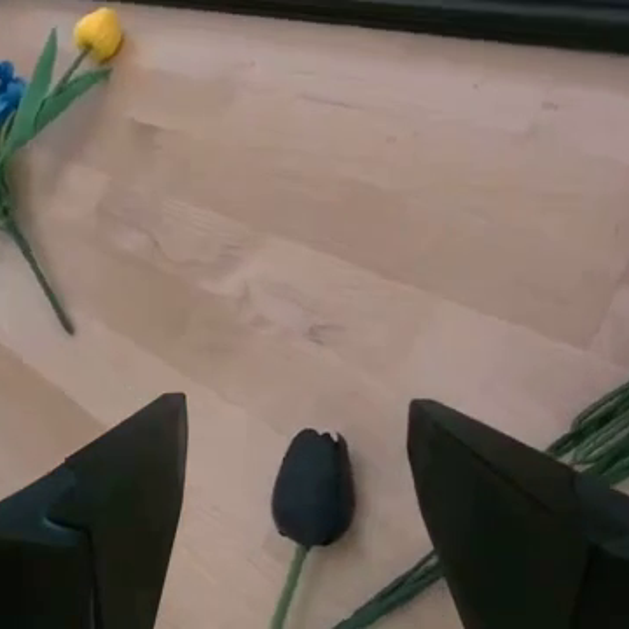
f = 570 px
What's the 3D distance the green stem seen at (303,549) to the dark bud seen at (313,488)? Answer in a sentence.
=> I get 3.0 cm.
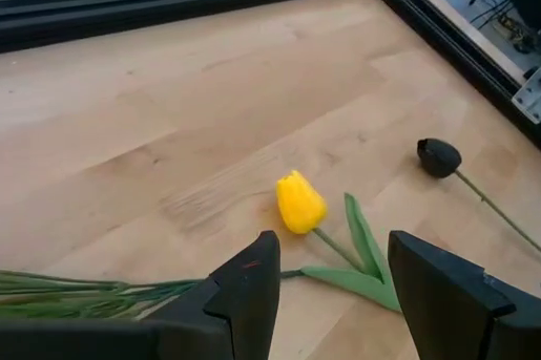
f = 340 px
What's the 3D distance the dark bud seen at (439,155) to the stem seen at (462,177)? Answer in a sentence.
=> I get 6.4 cm.
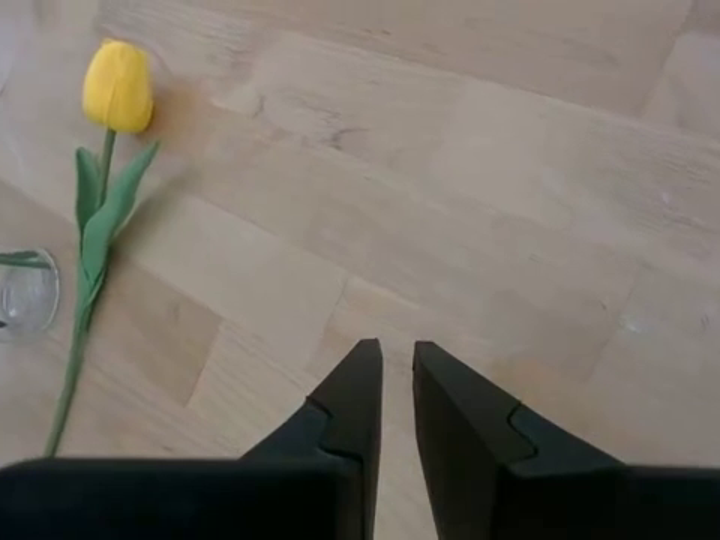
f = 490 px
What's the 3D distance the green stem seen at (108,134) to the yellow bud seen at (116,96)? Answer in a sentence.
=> I get 3.0 cm.
